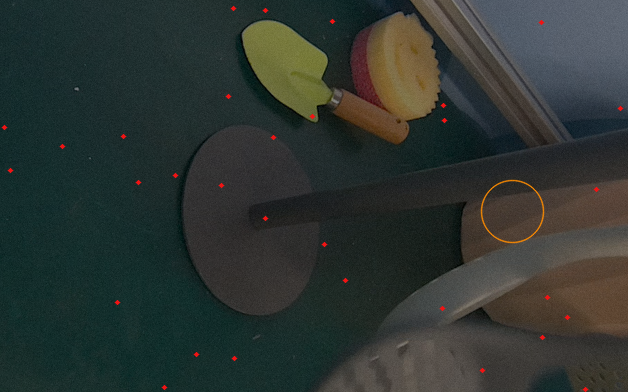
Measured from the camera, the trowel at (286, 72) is 40.4cm away.
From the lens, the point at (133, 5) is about 30.4cm away.
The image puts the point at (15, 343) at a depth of 22.1cm.
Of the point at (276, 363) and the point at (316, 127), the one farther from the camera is the point at (316, 127).
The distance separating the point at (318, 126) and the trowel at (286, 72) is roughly 5.8cm.
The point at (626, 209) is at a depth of 47.7cm.
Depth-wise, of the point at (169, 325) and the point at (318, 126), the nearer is the point at (169, 325).
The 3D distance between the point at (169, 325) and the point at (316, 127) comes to 21.7cm.
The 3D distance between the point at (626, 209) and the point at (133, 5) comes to 43.9cm.
